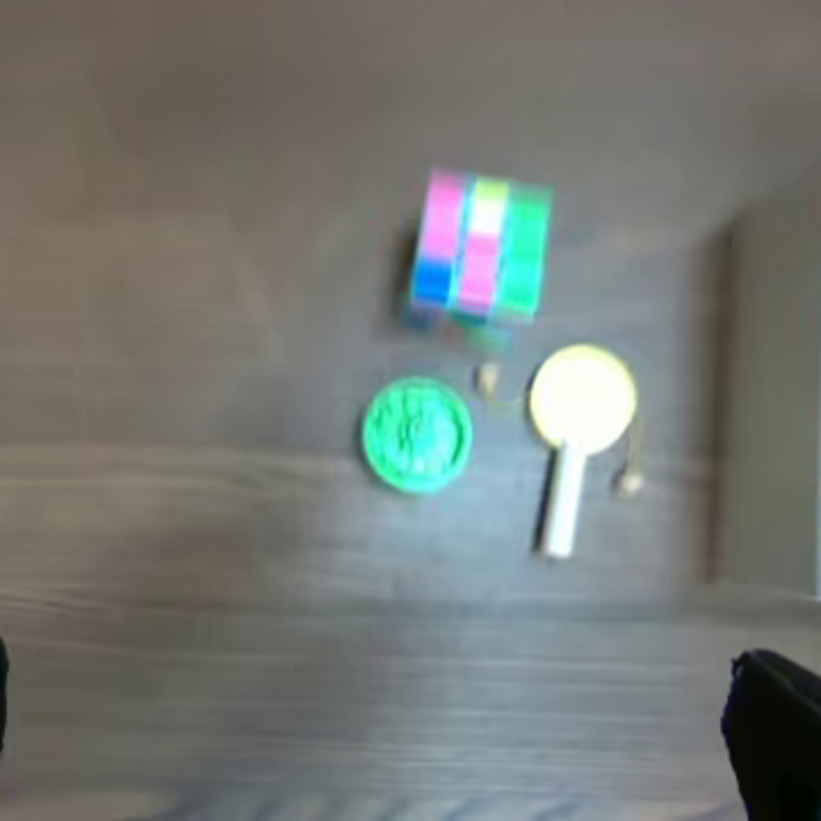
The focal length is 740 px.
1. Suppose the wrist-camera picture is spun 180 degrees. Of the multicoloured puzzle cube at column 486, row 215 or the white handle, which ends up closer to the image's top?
The white handle
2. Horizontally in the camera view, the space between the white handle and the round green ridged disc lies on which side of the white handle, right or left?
Left
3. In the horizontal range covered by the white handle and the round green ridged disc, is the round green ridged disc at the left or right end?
Left
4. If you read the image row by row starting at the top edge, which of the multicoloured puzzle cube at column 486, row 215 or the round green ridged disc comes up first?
The multicoloured puzzle cube
